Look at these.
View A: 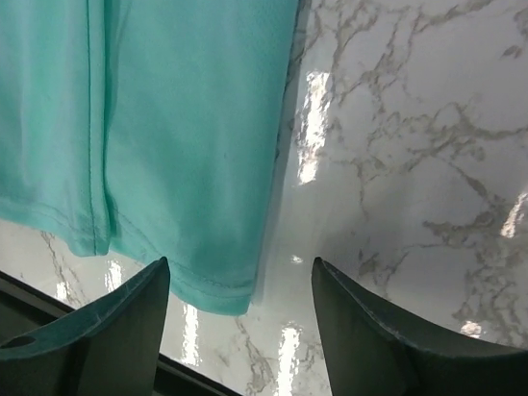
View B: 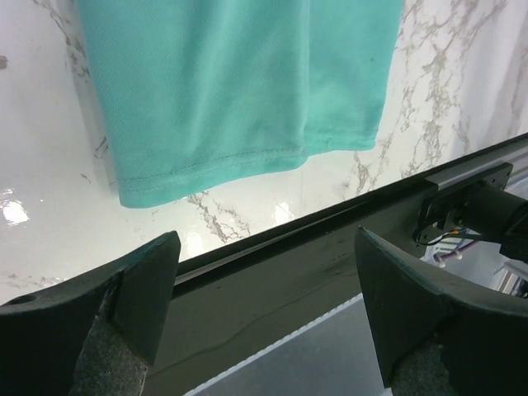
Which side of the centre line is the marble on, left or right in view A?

Right

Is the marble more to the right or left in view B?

Right

